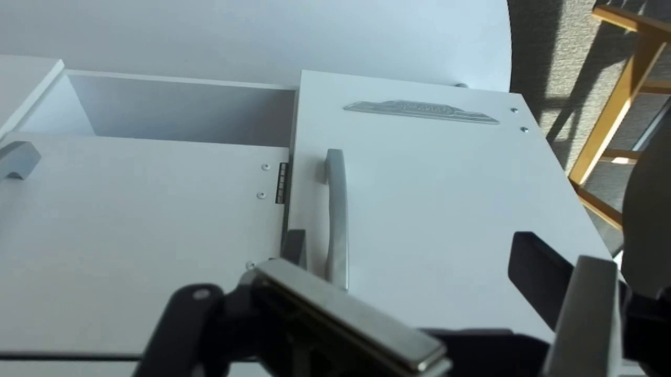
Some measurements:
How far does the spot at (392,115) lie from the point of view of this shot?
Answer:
The camera is 38.0 centimeters from the spot at (392,115).
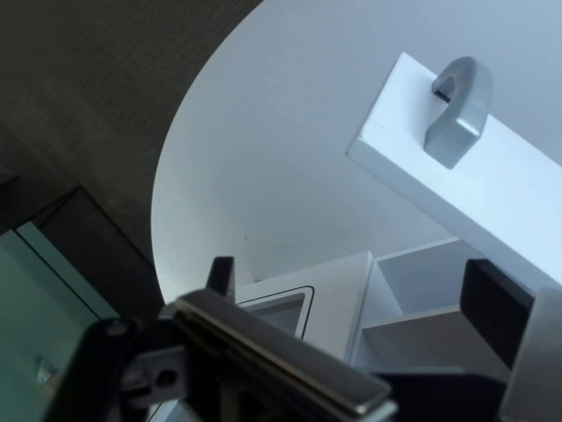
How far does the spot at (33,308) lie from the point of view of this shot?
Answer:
The camera is 152.0 centimeters from the spot at (33,308).
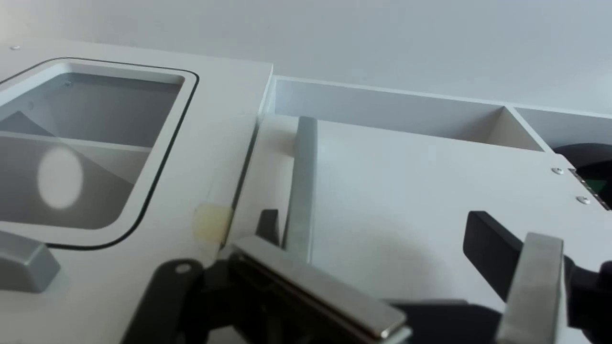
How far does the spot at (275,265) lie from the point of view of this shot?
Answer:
The camera is 9.7 centimeters from the spot at (275,265).
